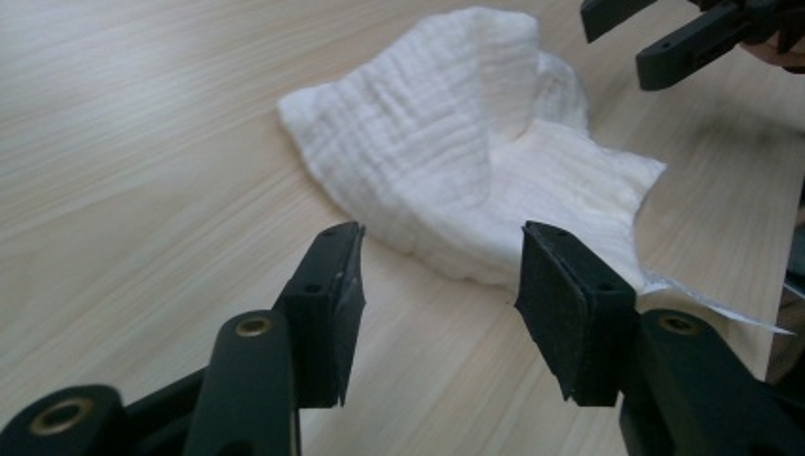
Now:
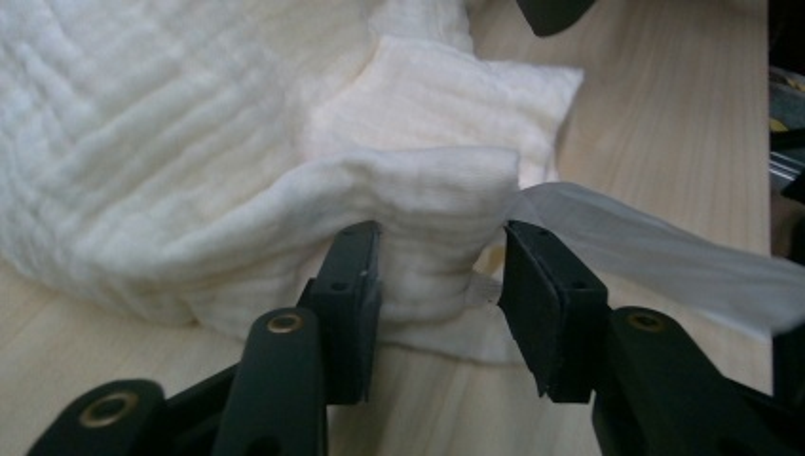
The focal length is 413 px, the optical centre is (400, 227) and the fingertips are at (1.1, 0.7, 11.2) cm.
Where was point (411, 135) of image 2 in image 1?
[548, 180]
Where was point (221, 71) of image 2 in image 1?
[470, 116]
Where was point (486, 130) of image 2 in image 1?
[598, 185]
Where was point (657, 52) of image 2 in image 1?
[716, 168]
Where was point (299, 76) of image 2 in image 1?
[488, 130]
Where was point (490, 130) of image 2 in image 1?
[600, 185]
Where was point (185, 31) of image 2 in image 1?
[458, 93]
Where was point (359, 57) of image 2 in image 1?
[521, 128]
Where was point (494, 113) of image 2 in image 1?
[605, 175]
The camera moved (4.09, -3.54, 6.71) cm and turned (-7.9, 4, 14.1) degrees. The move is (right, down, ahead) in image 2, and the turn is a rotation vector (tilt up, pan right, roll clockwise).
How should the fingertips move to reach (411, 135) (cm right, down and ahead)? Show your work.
In image 1: (548, 180)
Lens distortion: small
Corrected for the turn = (548, 180) rotated by (7.9, -4, -14.1) degrees = (498, 91)
Parallax in x = 498 − 411 = 87 px
Pixels from centre = 498 − 400 = 98 px
Depth = (focal length × move right − pixels from centre × move ahead) / parallax = (413 × 4.09 − 98 × 6.71) / 87 = (1689.17 − 657.58) / 87 = 1031.59 / 87 = 11.9 cm
Right of the camera = (x − centre x) × depth / focal length = (411 − 400) × 11.9 / 413 = 0.3 cm
Down from the camera = (y − centre y) × depth / focal length = (135 − 227) × 11.9 / 413 = -2.7 cm
Offset = (right, down, depth) − fingertips = (0.3, -2.7, 11.9) − (1.1, 0.7, 11.2) = (-0.8, -3.4, 0.7) cm
Would the fingertips close on that exact spot? no
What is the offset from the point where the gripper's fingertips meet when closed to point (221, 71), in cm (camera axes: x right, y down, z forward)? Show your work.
In image 1: (470, 116)
Lens distortion: small
Corrected for the turn = (470, 116) rotated by (7.9, -4, -14.1) degrees = (406, 43)
Parallax in x = 406 − 221 = 185 px
Pixels from centre = 406 − 400 = 6 px
Depth = (focal length × move right − pixels from centre × move ahead) / parallax = (413 × 4.09 − 6 × 6.71) / 185 = (1689.17 − 40.26) / 185 = 1648.91 / 185 = 8.9 cm
Right of the camera = (x − centre x) × depth / focal length = (221 − 400) × 8.9 / 413 = -3.9 cm
Down from the camera = (y − centre y) × depth / focal length = (71 − 227) × 8.9 / 413 = -3.4 cm
Offset = (right, down, depth) − fingertips = (-3.9, -3.4, 8.9) − (1.1, 0.7, 11.2) = (-5.0, -4.1, -2.3) cm
Would the fingertips close on that exact spot? no
